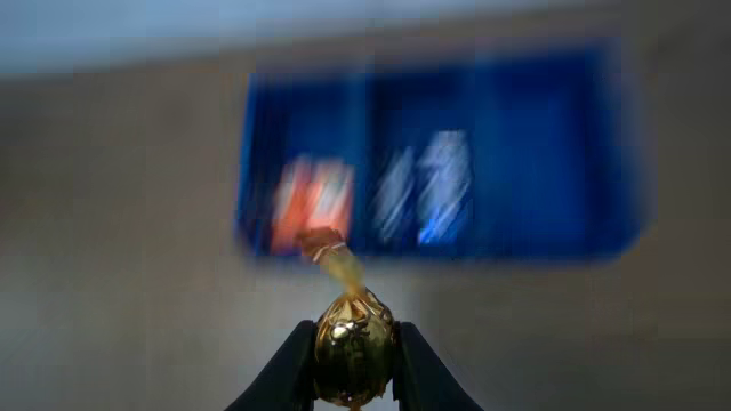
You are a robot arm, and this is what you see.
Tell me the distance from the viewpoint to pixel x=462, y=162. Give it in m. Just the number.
0.322

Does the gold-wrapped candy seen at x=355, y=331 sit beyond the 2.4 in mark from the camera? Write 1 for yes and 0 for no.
1

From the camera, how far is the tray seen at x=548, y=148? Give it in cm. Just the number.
32.9

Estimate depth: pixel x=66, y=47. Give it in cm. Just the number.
43.9

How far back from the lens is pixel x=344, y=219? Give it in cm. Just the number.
31.4

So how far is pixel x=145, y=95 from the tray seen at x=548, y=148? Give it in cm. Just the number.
41.6

